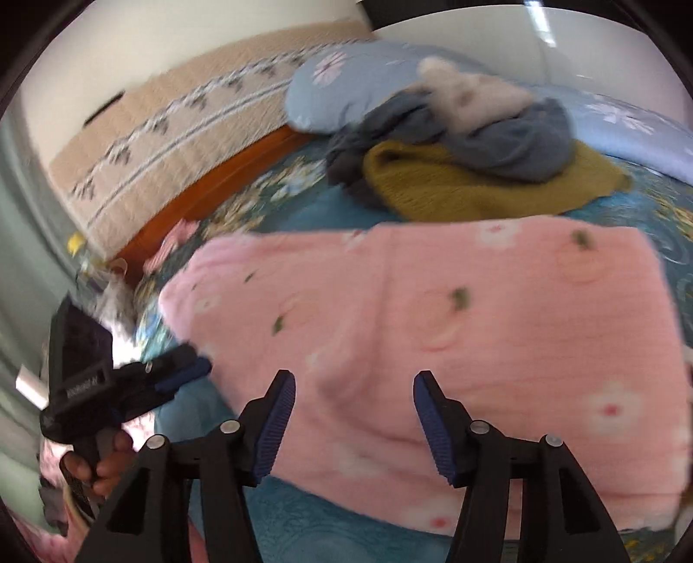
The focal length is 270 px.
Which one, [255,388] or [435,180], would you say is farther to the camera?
[435,180]

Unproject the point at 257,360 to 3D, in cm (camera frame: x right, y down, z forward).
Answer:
(-8.3, 5.1, 22.4)

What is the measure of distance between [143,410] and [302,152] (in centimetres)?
94.6

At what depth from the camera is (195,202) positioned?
757 millimetres

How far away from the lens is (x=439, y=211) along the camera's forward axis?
10.85 inches

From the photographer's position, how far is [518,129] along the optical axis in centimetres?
25.6

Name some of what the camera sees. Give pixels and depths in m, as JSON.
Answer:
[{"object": "quilted headboard", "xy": [173, 130], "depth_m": 0.586}]

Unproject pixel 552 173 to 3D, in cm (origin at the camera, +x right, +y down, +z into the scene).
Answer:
(27.5, -17.7, 24.9)

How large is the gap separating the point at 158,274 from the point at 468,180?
0.753 meters

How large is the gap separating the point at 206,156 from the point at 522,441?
3.316 ft

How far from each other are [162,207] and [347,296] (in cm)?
82.4

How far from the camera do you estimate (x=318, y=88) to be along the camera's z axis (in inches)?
27.15

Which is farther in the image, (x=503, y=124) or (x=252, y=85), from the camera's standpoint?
(x=252, y=85)

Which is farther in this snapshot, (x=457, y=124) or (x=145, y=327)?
(x=145, y=327)

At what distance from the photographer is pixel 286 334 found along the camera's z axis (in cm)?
22.9

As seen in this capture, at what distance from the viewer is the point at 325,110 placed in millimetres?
709

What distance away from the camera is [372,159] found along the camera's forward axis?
0.304 meters

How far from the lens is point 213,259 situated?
1.214ft
